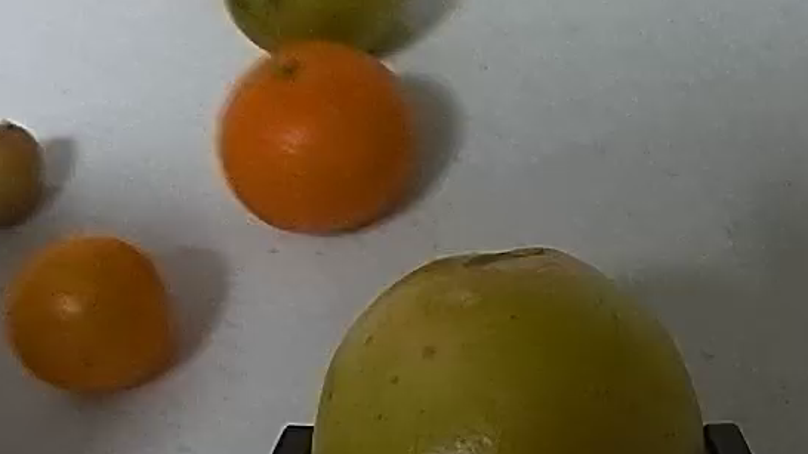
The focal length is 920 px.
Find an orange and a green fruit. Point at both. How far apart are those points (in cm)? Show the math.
Orange: pixel (318, 127), depth ≈ 17.0 cm
Green fruit: pixel (508, 422), depth ≈ 8.6 cm
Gap across the image ≈ 5.0 cm
Depth gap = 17.0 − 8.6 = 8.4 cm
Straight-line distance = √(gap across the image² + depth gap²) = √(5.0² + 8.4²) = 9.8 cm
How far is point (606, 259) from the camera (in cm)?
17.5
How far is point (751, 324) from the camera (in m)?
0.160
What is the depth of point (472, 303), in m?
0.093
